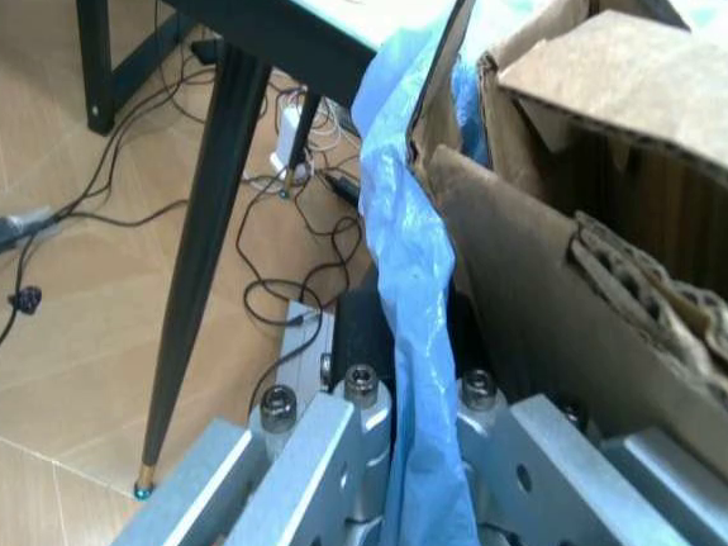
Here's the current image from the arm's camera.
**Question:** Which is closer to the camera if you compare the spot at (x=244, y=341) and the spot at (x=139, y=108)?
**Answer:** spot at (x=244, y=341)

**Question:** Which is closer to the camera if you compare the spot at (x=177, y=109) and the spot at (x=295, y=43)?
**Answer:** spot at (x=295, y=43)

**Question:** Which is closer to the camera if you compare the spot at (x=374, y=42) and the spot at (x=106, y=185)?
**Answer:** spot at (x=374, y=42)

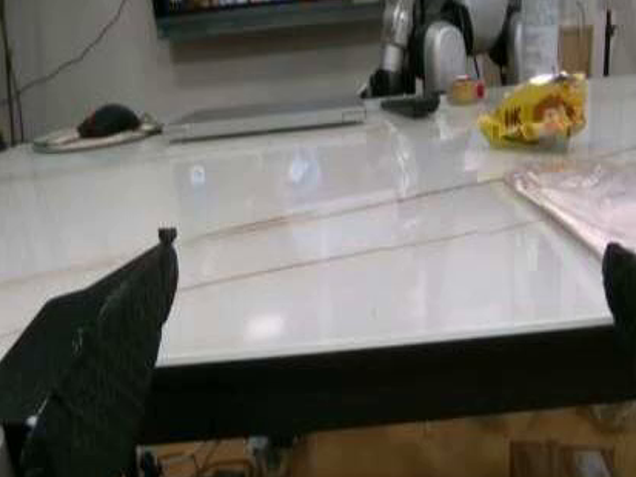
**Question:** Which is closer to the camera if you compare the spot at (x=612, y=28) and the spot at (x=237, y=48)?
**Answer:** spot at (x=612, y=28)

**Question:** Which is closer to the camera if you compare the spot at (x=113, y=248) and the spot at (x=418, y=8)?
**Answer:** spot at (x=113, y=248)

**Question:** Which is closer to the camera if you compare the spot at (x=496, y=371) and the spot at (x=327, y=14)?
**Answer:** spot at (x=496, y=371)

